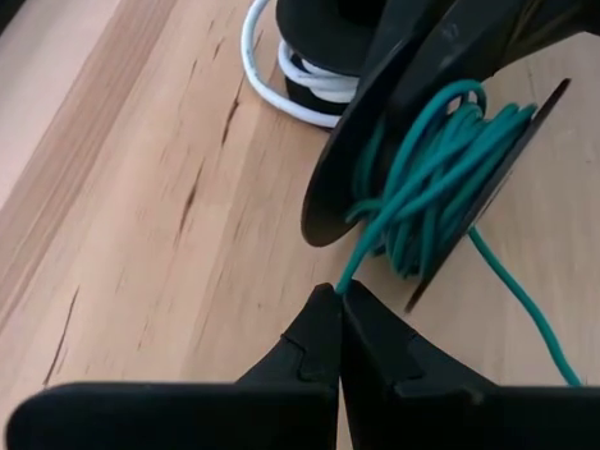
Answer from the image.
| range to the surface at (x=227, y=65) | 0.181 m |
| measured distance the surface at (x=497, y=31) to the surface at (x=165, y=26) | 0.158 m |
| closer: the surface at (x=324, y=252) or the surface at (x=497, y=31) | the surface at (x=497, y=31) |
